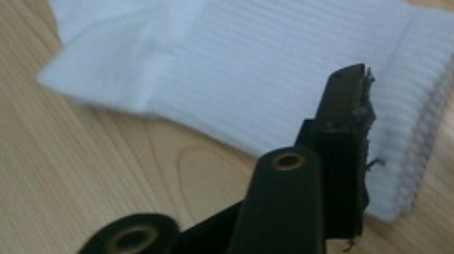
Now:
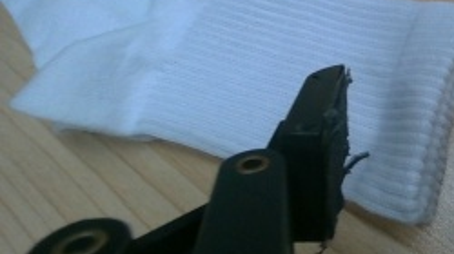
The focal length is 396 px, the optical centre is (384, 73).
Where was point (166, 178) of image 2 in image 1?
out of view
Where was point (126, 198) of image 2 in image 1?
out of view
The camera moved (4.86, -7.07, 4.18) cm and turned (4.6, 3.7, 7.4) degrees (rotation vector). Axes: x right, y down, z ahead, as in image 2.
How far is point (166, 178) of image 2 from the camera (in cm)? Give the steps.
Match in image 1: out of view, so can't triangulate
Depth by eye: about 13.4 cm
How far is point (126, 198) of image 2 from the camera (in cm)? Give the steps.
Match in image 1: out of view, so can't triangulate
Depth by eye: about 13.3 cm
